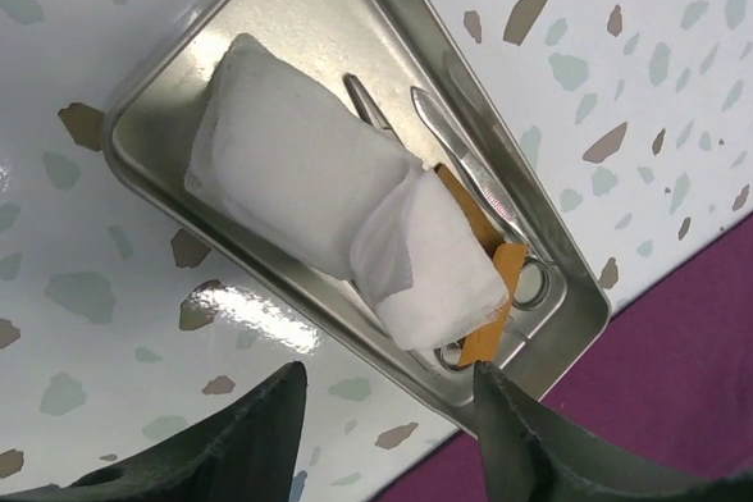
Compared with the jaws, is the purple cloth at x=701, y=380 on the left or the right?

right

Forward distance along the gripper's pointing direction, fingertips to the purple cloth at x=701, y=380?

about 11.2 cm

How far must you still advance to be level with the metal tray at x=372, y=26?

about 8.2 cm

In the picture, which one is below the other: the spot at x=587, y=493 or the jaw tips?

the spot at x=587, y=493

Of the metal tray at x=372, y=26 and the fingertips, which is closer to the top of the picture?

the metal tray at x=372, y=26

